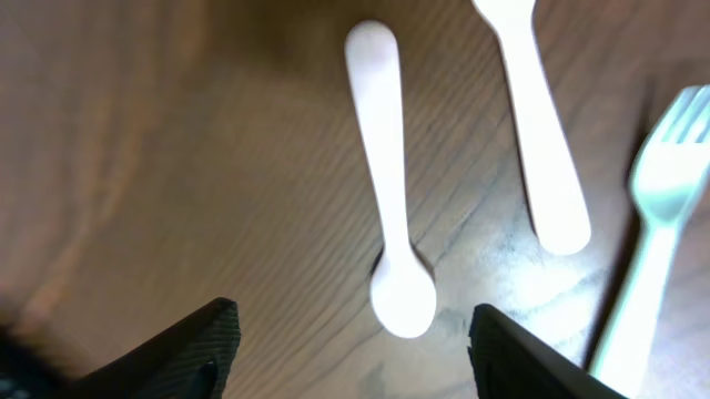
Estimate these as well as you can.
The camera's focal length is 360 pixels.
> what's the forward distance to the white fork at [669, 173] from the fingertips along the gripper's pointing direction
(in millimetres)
72 mm.
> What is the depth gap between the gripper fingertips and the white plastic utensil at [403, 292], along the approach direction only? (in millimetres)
84 mm.
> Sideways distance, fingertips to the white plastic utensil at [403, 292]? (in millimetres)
27 mm right.
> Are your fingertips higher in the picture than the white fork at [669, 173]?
No.
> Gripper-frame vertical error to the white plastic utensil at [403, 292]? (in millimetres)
56 mm down.
